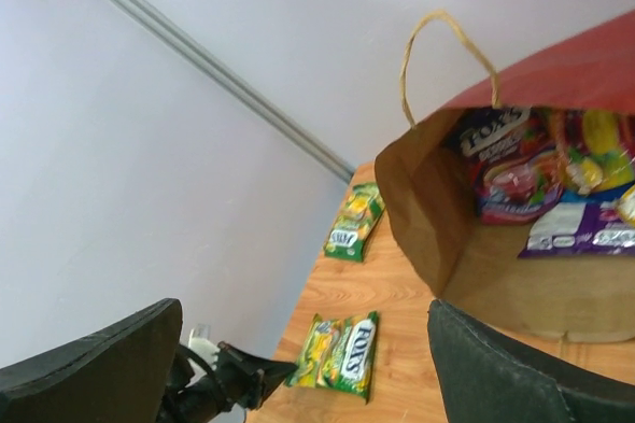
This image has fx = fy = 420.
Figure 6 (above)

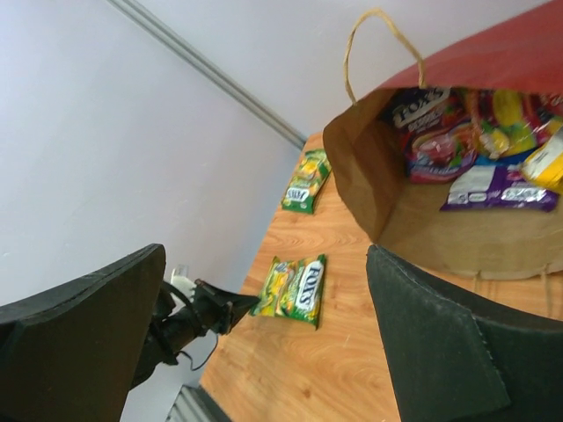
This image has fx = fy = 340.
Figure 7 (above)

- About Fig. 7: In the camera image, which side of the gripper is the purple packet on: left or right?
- right
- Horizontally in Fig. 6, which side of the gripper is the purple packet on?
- right
